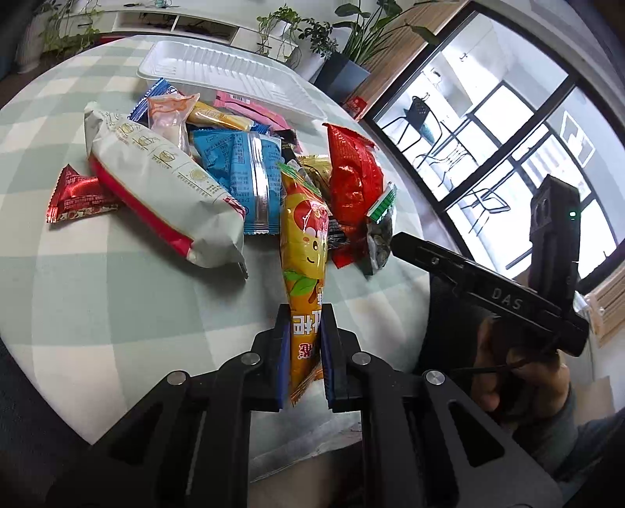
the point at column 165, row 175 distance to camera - 4.8 inches.
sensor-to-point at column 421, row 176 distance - 92.3 inches.
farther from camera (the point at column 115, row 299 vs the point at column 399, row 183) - The point at column 399, row 183.
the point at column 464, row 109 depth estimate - 101.7 inches.
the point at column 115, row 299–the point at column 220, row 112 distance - 7.5 inches.
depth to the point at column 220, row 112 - 7.9 inches.
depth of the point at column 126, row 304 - 4.3 inches.
